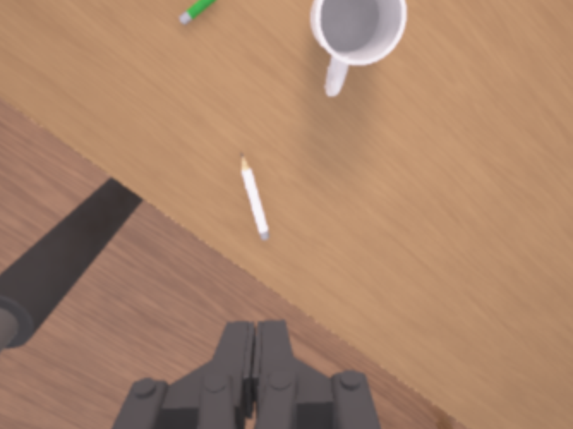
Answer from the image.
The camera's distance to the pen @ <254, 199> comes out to 531 millimeters.
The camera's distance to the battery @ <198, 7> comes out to 444 millimeters.
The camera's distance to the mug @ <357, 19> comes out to 452 millimeters.
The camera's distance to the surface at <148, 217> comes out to 1227 millimeters.
